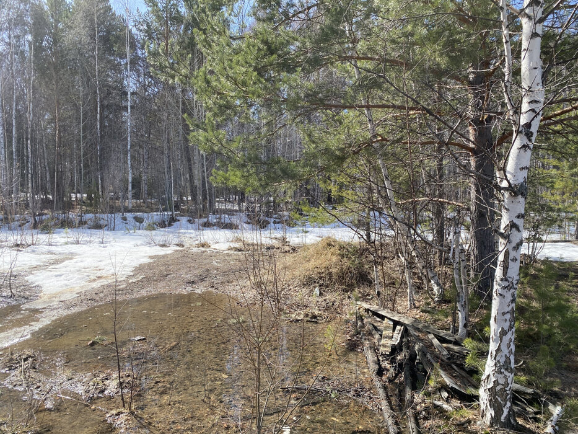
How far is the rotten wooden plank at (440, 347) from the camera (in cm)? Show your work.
Edges: (428, 333), (449, 358)
True span ≈ 35.0 cm
Span in the image = √((449 − 428)² + (358 − 333)²) = 33 px
Focal length ≈ 350 px
Depth = focal length × true span / span in the image = 350 × 35.0 / 33 = 371.2 cm
